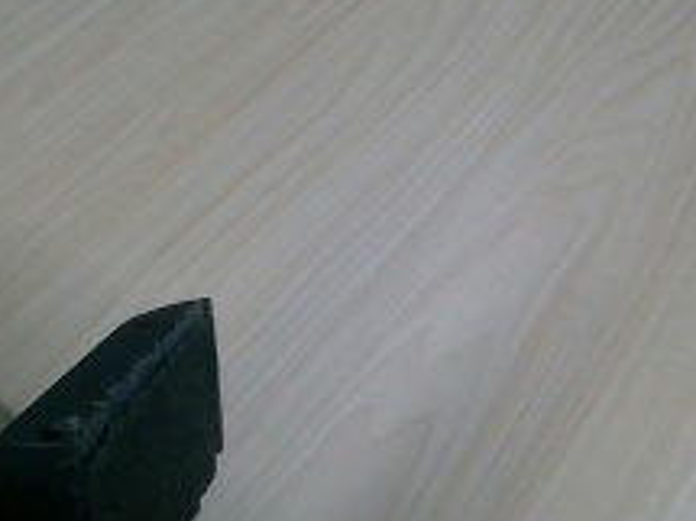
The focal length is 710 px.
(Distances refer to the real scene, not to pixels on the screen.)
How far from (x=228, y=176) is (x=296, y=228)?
45 millimetres

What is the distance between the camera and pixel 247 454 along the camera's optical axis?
256 mm

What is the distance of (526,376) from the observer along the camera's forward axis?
261 millimetres

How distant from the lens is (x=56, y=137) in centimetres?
35.3

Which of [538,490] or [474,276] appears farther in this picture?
[474,276]

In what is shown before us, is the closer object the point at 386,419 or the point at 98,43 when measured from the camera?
the point at 386,419

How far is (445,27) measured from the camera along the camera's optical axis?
37.6 centimetres

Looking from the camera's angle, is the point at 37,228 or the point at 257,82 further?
the point at 257,82

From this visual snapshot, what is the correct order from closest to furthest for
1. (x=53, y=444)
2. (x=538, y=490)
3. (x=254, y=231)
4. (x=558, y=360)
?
(x=53, y=444)
(x=538, y=490)
(x=558, y=360)
(x=254, y=231)

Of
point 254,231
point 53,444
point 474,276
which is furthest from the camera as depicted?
point 254,231

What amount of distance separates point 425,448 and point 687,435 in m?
0.097

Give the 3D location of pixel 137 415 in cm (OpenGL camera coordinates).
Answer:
(-2.1, -1.6, -7.5)

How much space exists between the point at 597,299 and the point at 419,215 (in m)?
0.084

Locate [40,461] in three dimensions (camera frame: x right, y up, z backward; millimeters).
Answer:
(-27, -18, -64)

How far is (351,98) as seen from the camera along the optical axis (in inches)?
13.85

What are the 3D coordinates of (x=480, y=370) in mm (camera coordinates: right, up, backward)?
(51, -42, -265)

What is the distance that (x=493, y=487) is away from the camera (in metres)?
0.240

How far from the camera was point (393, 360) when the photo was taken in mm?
270

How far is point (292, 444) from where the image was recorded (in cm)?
25.6

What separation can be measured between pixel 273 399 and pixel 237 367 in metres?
0.020

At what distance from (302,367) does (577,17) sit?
0.244 m

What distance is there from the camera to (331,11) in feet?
1.282

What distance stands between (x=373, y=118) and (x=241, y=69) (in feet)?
0.252
